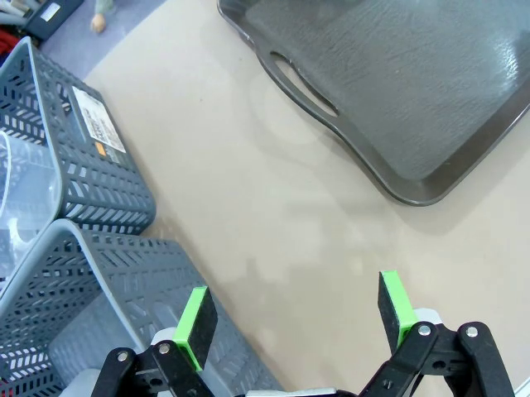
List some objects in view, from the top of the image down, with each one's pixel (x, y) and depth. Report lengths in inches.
1. dark gray tray: [421, 92]; 8.9 in
2. gray plastic basket: [102, 188]; 8.0 in
3. gray plastic basket: [78, 296]; 9.8 in

